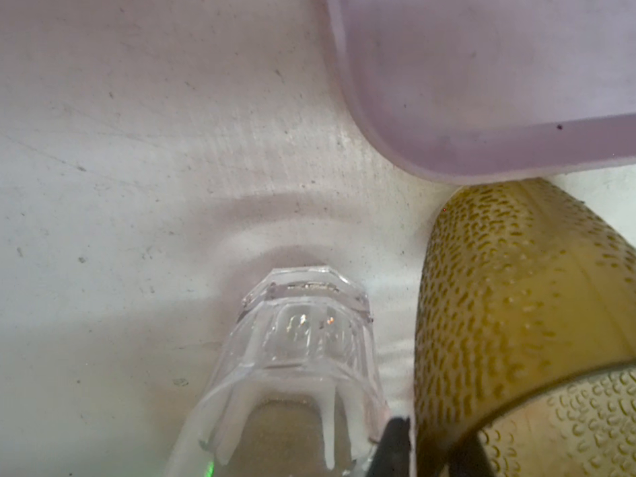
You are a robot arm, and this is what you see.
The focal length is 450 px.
### Pick the farther one: the spot at <451, 112> or the spot at <194, 374>.
That would be the spot at <194, 374>.

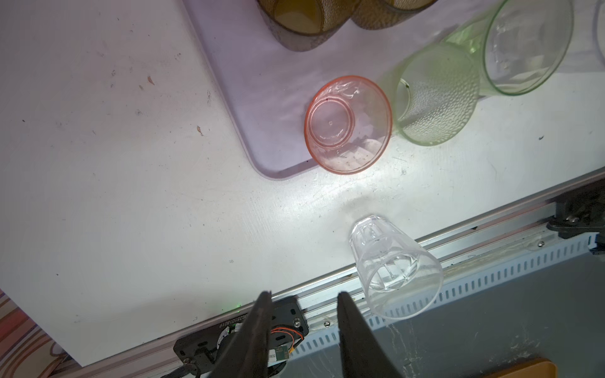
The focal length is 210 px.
### Pick the farther one: the spot at <54, 78> or the spot at <480, 343>.
That would be the spot at <480, 343>.

